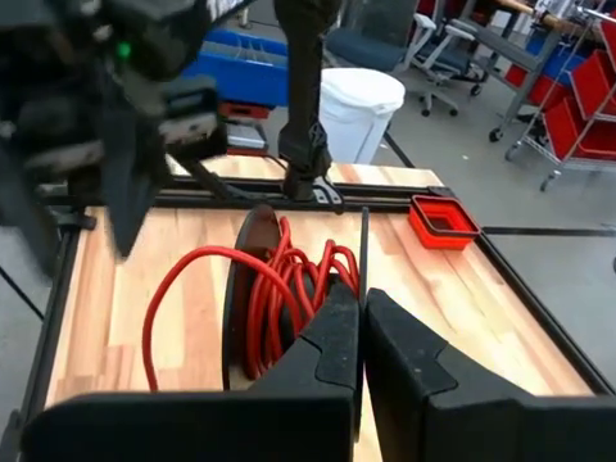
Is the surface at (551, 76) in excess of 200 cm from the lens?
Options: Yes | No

Yes

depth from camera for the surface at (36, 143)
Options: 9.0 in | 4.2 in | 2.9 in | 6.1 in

9.0 in

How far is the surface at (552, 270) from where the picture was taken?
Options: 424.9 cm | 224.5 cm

224.5 cm

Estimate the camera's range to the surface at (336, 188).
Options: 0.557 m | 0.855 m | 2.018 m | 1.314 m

0.855 m

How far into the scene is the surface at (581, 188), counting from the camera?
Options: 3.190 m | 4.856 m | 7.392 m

3.190 m

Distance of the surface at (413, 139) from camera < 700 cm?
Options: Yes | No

Yes

